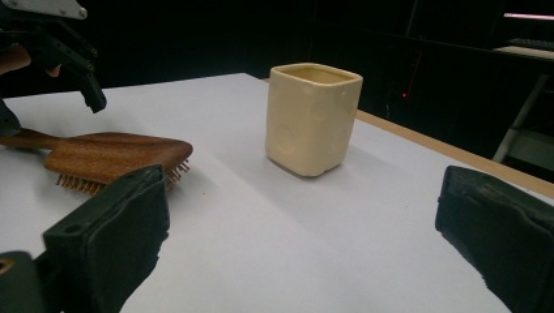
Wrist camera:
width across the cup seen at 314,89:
9.6 centimetres
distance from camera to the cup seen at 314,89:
26.4 centimetres
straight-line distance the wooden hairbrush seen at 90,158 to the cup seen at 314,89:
20.7 centimetres
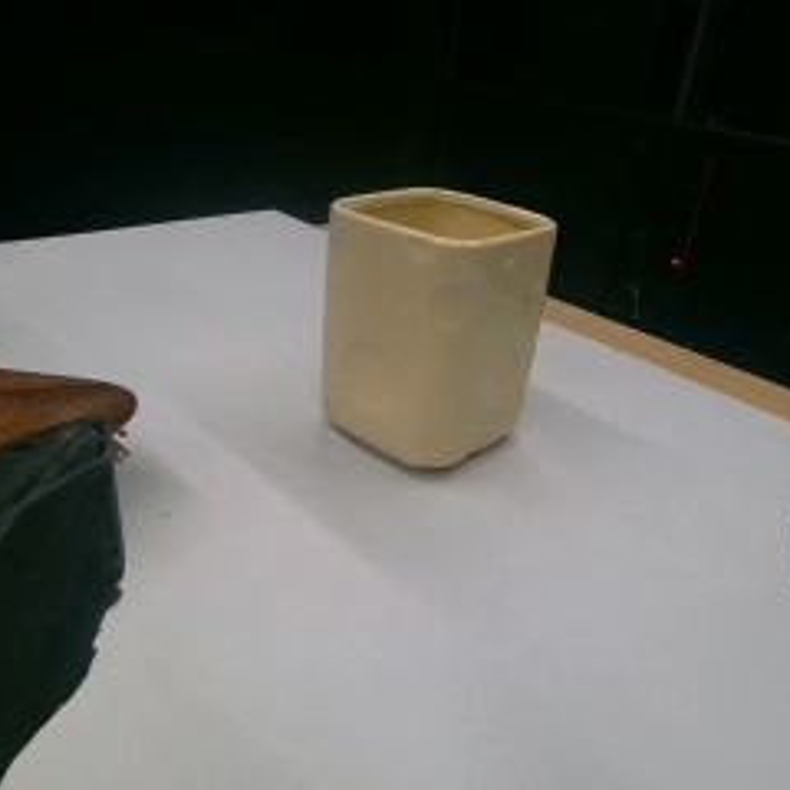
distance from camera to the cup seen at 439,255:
27.2 centimetres
